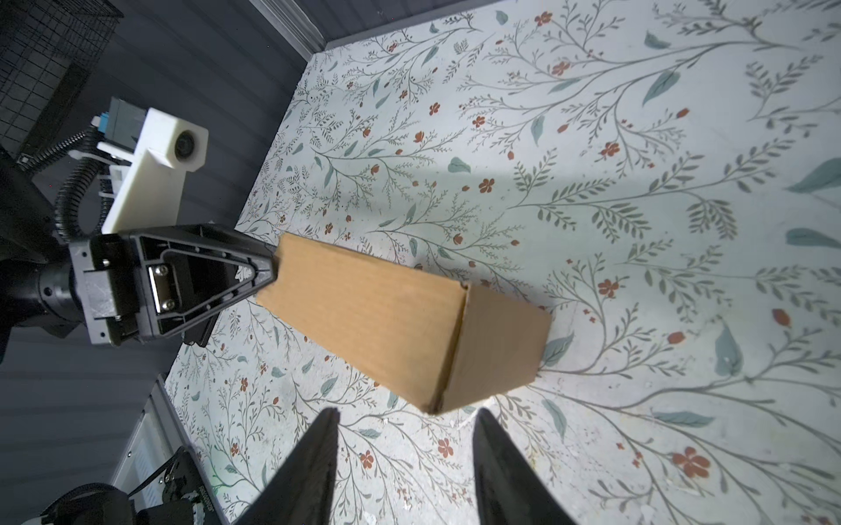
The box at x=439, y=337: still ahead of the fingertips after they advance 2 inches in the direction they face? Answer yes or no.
No
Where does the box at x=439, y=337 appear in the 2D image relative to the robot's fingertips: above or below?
Above
